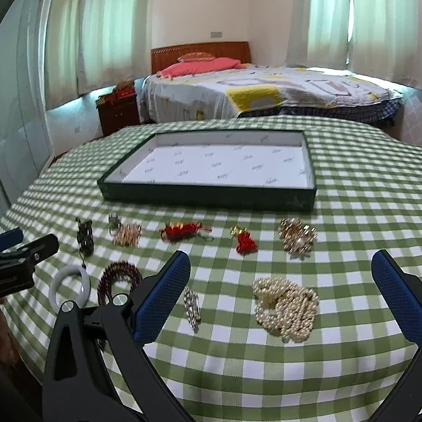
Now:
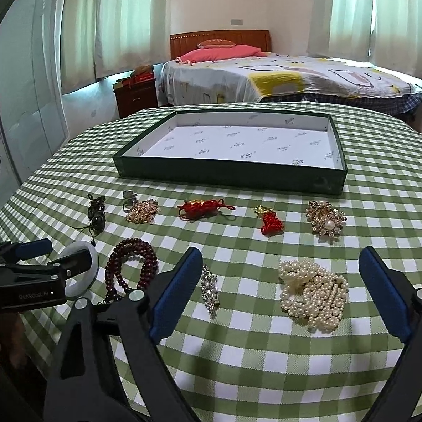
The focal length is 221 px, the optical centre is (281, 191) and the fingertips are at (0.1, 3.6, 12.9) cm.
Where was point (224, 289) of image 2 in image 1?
[204, 305]
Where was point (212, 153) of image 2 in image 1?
[190, 174]
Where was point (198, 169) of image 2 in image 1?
[177, 192]
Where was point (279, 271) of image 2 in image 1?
[253, 288]
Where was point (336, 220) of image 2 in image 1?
[307, 237]
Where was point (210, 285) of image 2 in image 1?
[192, 303]
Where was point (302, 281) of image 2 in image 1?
[274, 296]
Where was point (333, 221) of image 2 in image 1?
[303, 238]
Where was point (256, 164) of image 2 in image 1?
[230, 186]
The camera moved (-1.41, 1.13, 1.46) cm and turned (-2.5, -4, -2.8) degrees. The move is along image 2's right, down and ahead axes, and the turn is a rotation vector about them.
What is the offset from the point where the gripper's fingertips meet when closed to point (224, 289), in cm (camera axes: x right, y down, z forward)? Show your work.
Same point in image 1: (204, 305)
Lens distortion: too large to triangulate
Estimated depth ≈ 15.6 cm
Right of the camera ≈ -4.5 cm
Down from the camera ≈ 7.6 cm
Offset = (right, down, depth) − fingertips = (-4.5, 7.6, 15.6) − (0.1, 3.6, 12.9) = (-4.6, 4.0, 2.7) cm
Between the fingers? no
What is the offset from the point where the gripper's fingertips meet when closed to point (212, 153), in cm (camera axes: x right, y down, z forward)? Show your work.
Same point in image 1: (190, 174)
Lens distortion: small
Without the rotation = (190, 174) rotated by (2.5, 4, 2.8) degrees = (208, 161)
Shift in y = 161 − 153 = 8 px, too small to triangulate
Estimated depth ≈ 33.1 cm
Right of the camera ≈ -10.9 cm
Down from the camera ≈ -6.0 cm
Offset = (right, down, depth) − fingertips = (-10.9, -6.0, 33.1) − (0.1, 3.6, 12.9) = (-11.0, -9.6, 20.2) cm
Between the fingers? no
